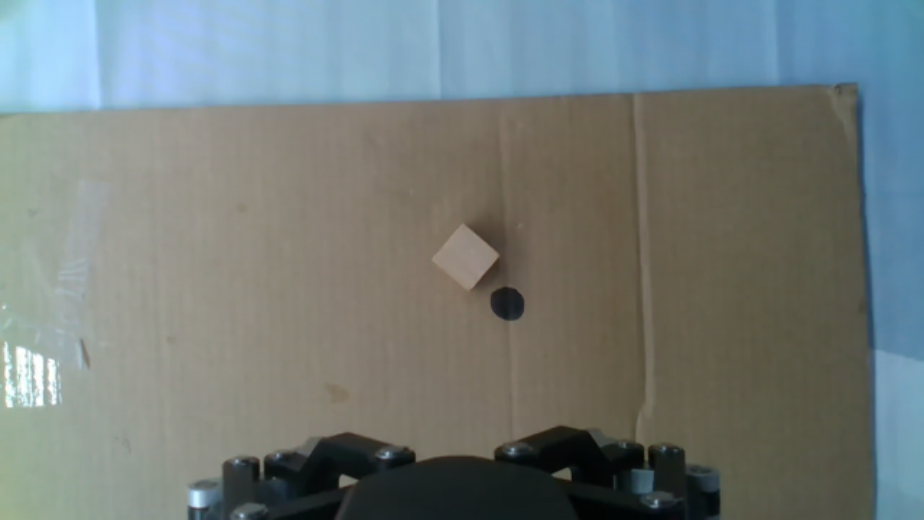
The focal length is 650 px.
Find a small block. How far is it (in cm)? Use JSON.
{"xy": [467, 257], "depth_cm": 38.4}
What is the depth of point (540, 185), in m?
0.41
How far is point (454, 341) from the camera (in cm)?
40.8
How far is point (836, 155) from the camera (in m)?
0.41
